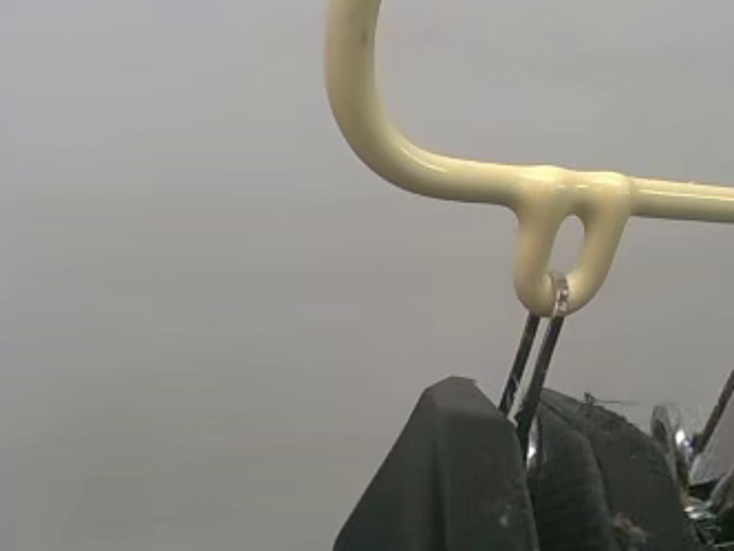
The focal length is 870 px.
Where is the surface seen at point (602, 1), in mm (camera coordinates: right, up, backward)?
(190, 219, -708)

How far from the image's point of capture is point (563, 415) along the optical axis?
0.283ft

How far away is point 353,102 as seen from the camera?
10.4 centimetres

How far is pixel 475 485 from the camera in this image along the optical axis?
7.1 centimetres

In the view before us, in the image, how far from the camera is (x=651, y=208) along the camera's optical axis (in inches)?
4.60

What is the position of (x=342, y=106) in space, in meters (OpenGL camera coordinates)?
(-0.003, 0.019, -0.104)

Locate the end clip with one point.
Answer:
(541, 338)

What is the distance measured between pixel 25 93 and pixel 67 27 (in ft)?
0.19

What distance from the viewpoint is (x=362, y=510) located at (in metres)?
0.08

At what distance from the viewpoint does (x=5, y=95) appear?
656mm

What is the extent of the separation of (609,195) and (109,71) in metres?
0.60

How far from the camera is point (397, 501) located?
72mm

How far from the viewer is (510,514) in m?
0.07
